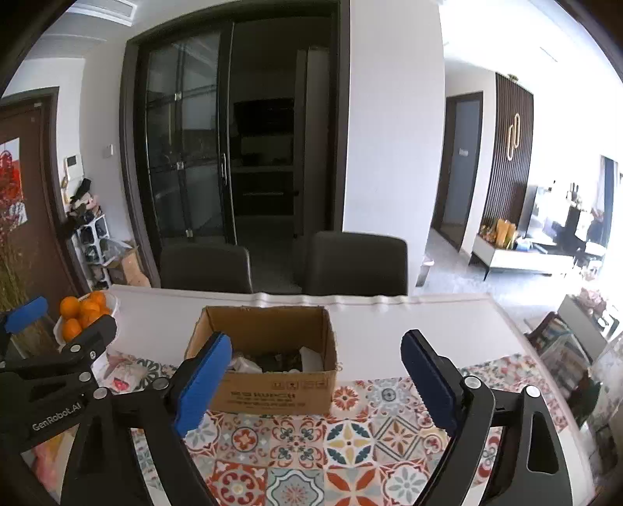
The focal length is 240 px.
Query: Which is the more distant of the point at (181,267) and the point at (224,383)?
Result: point at (181,267)
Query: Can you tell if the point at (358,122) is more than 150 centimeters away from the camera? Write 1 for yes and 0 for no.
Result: 0
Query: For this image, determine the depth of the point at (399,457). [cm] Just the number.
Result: 30.2
